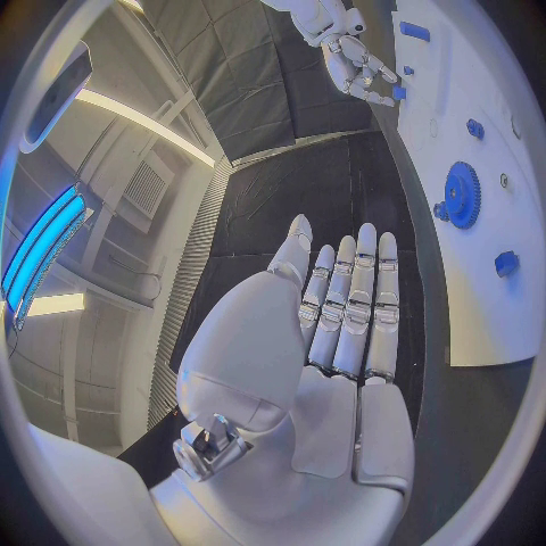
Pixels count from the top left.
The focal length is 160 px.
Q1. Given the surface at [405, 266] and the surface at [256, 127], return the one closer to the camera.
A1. surface at [405, 266]

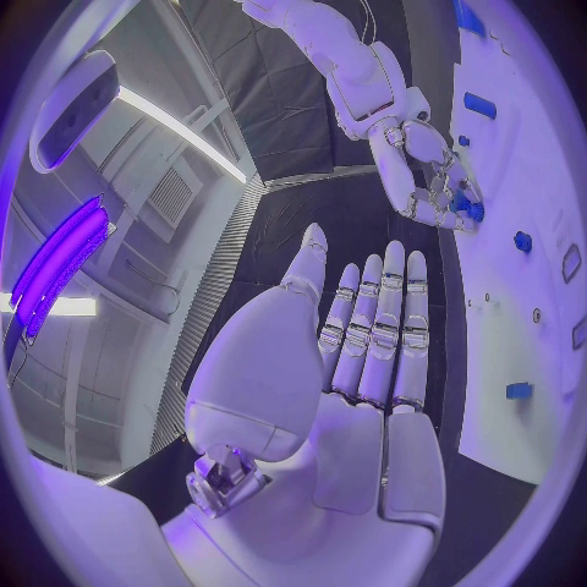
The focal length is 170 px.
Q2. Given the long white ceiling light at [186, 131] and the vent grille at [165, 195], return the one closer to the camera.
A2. long white ceiling light

